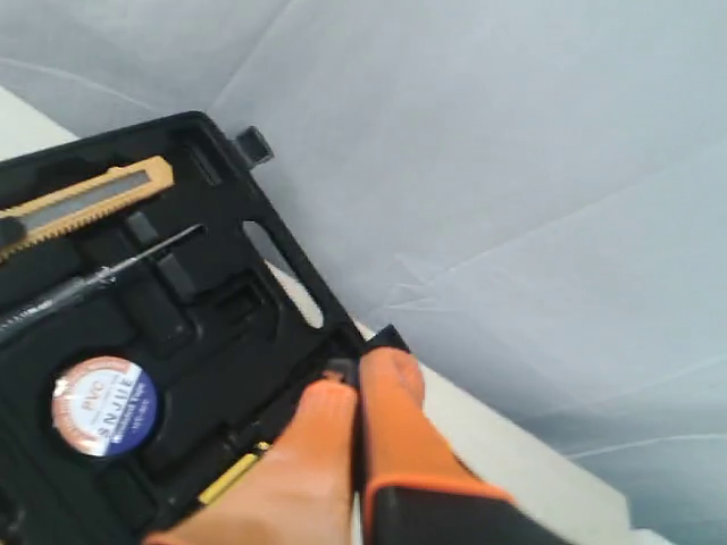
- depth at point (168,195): 14 in
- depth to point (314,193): 17 in
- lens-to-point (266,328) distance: 15 in
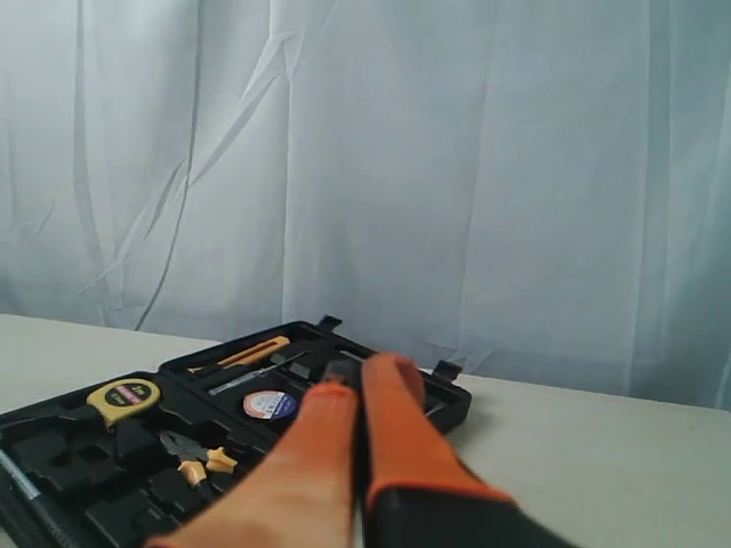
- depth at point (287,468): 3 in
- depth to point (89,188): 32 in
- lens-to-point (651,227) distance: 26 in
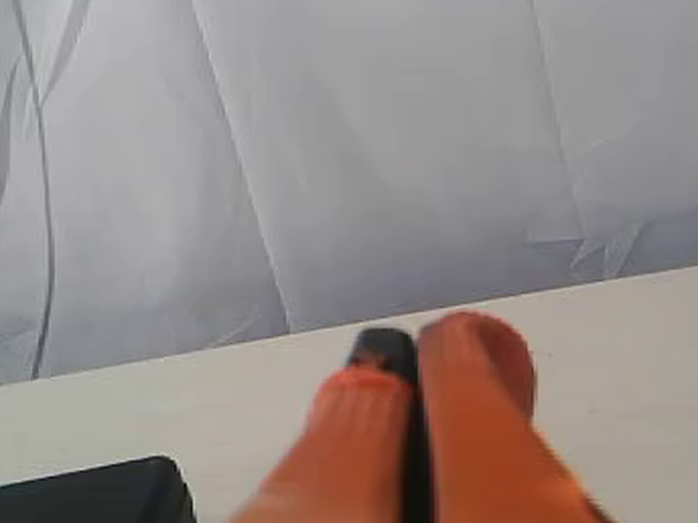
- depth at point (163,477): 20 in
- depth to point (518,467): 3 in
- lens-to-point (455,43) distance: 28 in
